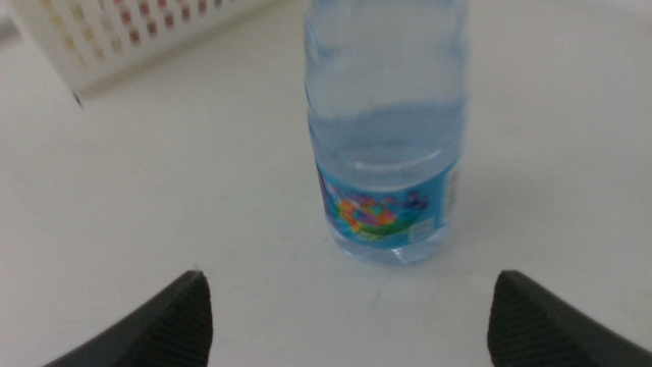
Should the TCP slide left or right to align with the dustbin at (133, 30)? left
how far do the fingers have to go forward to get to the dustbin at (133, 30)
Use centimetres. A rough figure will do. 29 centimetres
